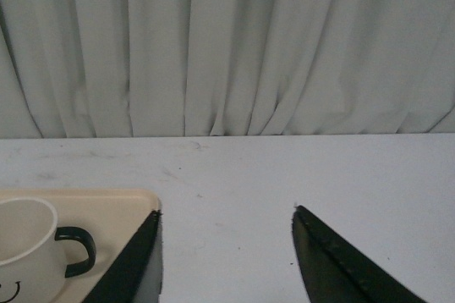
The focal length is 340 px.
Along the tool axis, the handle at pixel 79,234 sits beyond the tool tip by 159 millimeters.
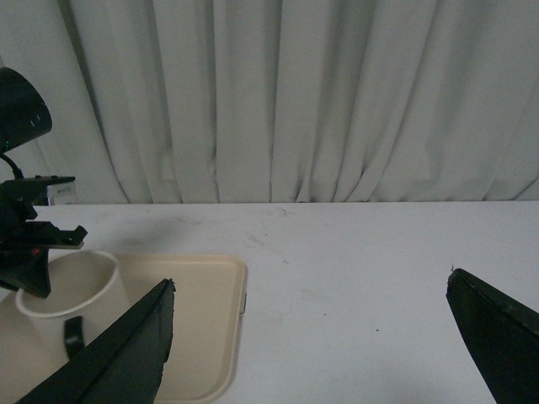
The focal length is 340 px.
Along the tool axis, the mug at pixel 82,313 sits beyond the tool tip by 137 millimeters.
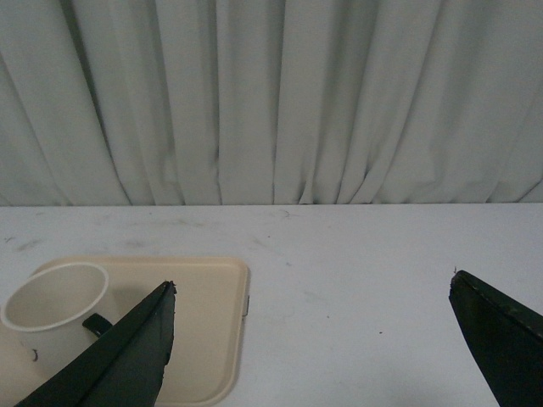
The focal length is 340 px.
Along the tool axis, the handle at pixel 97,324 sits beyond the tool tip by 126 millimeters.
